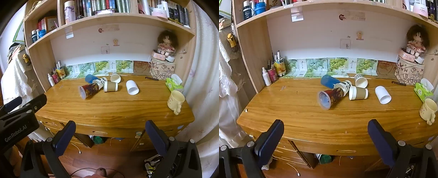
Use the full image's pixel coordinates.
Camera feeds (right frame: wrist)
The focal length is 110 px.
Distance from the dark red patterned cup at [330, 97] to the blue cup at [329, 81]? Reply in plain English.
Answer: It's about 160 mm.
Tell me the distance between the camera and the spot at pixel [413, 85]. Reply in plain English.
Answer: Close to 609 mm.
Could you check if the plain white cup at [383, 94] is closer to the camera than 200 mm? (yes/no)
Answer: no
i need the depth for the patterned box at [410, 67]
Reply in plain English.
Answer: 544 mm, roughly.
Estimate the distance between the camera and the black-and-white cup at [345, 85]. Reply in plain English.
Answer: Roughly 532 mm.
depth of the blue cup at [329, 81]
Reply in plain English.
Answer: Somewhere near 595 mm.
